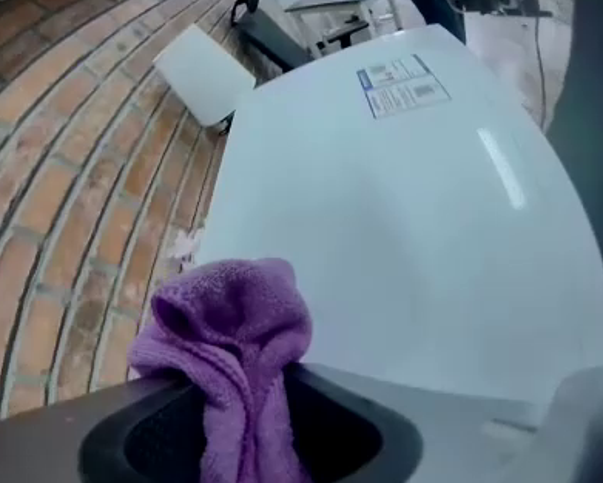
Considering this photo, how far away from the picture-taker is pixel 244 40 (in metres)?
0.835

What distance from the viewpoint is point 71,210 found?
223mm

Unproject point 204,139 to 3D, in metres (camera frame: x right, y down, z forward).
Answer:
(-0.230, -0.257, 0.518)

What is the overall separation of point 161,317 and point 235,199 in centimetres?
16.6

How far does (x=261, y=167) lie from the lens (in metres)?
0.226

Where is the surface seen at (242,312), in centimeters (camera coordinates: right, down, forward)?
(-2.3, 2.9, 8.9)

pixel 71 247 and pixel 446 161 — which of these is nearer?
pixel 446 161

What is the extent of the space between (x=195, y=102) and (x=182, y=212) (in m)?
0.228

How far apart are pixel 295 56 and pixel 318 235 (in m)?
1.113

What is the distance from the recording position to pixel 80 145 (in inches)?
9.45

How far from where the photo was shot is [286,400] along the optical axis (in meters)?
0.083

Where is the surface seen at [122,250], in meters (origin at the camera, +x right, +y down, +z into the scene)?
(-0.275, 0.013, 0.293)

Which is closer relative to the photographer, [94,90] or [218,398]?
[218,398]

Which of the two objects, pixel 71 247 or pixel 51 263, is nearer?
pixel 51 263

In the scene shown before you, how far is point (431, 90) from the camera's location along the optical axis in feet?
0.596

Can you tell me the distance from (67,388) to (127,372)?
0.095m

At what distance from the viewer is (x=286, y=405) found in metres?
0.082

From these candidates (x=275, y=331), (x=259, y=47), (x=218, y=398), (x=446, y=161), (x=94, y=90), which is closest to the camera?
(x=218, y=398)

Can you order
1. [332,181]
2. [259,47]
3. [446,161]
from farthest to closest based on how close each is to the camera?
[259,47], [332,181], [446,161]

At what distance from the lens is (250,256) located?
0.184 meters

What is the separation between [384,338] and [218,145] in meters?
0.597

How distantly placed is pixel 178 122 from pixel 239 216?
40.0 centimetres

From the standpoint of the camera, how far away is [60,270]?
0.659 ft
